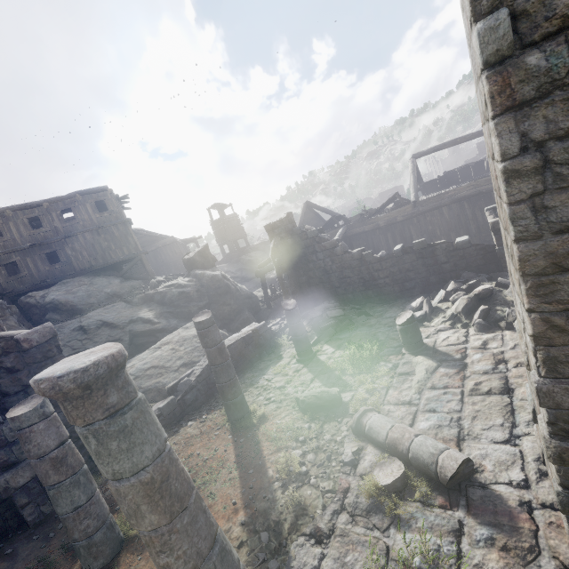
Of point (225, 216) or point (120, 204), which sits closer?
point (120, 204)

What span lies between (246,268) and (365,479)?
34524mm

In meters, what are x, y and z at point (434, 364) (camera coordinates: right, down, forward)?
(3.82, 2.05, 7.25)

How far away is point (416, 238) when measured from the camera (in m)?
17.8

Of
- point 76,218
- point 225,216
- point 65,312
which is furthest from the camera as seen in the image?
point 225,216

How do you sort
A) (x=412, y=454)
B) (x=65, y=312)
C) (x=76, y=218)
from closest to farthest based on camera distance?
(x=412, y=454) < (x=65, y=312) < (x=76, y=218)

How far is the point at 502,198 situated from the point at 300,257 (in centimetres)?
1282

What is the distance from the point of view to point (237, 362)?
440 inches

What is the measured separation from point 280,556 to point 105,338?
14.4m

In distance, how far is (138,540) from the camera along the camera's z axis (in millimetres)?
4934

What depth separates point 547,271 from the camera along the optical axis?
253cm

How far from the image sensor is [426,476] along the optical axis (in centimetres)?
461

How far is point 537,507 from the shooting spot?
3.70m

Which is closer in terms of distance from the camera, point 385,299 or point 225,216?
point 385,299

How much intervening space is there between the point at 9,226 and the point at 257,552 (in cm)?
2621

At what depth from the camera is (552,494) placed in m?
3.76

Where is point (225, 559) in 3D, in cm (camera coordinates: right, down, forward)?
(-53, 248, 257)

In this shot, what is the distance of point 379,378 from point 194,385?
235 inches

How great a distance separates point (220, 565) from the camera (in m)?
2.50

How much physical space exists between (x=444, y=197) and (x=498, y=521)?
54.2ft

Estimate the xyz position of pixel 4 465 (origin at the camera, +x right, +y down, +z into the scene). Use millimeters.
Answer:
(-5290, 3423, 5383)

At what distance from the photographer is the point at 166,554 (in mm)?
2279

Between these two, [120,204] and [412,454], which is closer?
[412,454]
